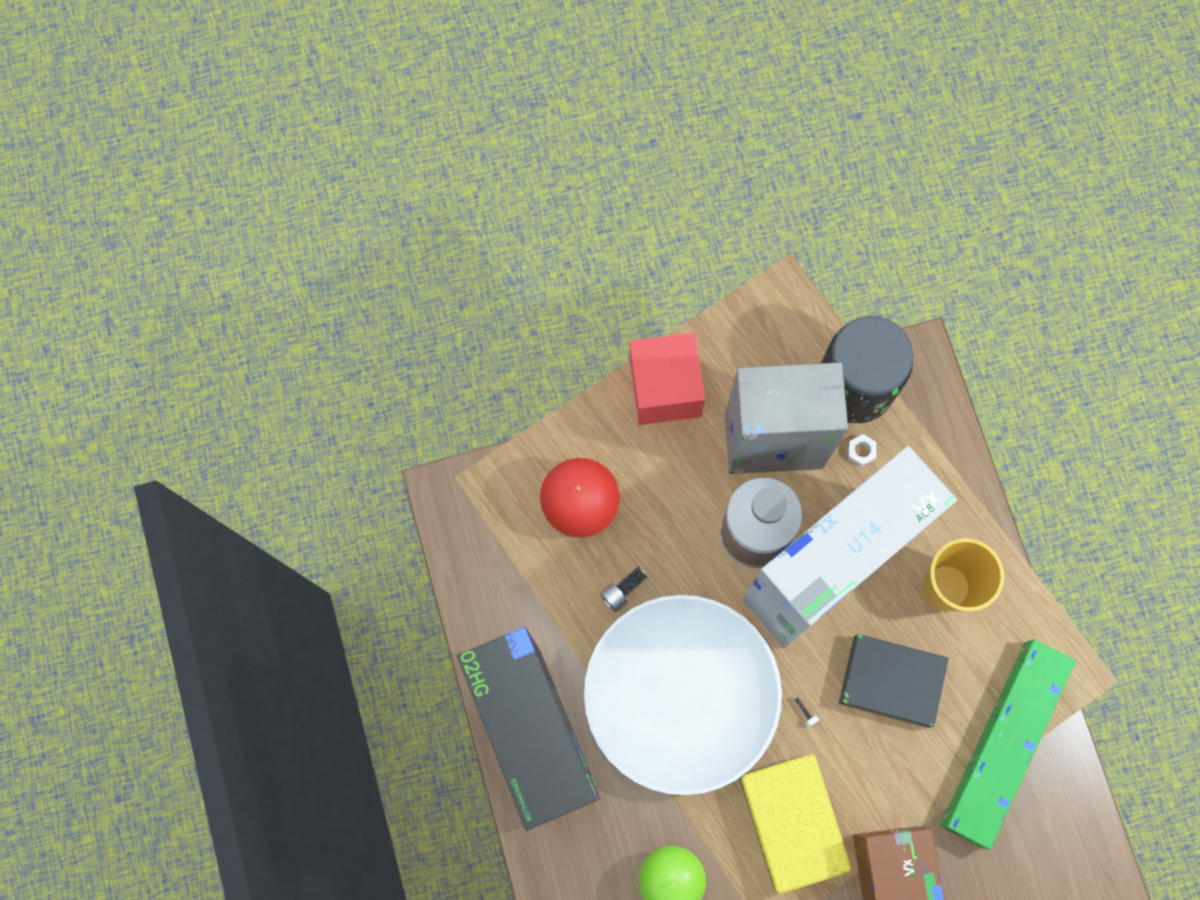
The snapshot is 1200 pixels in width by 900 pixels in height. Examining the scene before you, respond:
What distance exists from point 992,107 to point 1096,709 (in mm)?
885

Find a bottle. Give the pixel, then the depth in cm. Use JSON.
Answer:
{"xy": [760, 522], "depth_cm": 129.7}

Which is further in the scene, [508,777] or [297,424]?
[297,424]

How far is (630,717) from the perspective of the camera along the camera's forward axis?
1.391 m

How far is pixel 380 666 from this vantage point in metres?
2.021

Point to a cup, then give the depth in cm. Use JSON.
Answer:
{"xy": [963, 577], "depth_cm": 141.6}

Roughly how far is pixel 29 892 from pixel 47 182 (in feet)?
3.321

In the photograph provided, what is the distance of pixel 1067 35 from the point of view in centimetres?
221.3

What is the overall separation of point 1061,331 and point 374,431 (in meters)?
0.991

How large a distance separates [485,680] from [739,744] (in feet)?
1.004

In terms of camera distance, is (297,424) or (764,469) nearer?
(764,469)

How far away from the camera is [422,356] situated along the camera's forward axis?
2118mm

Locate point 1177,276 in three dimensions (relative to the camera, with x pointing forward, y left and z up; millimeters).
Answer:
(2126, -832, 250)

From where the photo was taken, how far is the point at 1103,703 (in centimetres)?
199.4

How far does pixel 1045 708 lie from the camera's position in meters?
1.356

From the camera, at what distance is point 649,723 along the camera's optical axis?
139.1 centimetres

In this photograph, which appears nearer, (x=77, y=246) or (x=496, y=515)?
(x=496, y=515)

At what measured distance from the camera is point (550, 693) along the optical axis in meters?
1.180

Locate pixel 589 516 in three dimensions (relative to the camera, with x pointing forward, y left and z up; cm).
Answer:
(137.6, 1.0, -6.2)
